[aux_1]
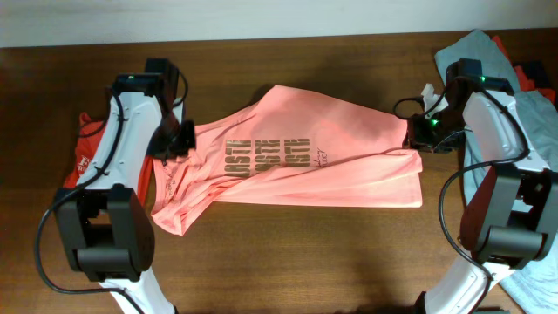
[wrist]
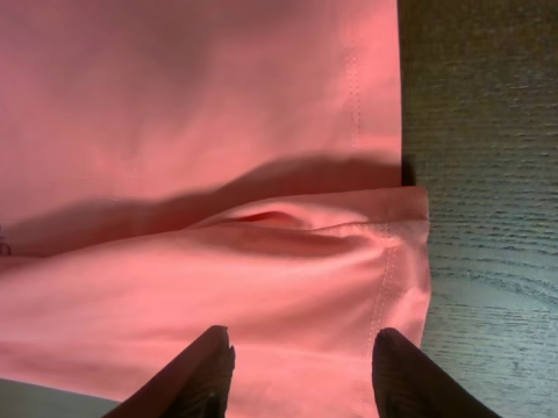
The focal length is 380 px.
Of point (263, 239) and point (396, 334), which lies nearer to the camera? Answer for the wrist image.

point (396, 334)

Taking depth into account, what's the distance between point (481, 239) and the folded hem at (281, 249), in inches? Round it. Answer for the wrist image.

3

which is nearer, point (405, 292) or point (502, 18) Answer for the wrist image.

point (502, 18)

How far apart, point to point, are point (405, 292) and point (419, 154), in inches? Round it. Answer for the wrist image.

2

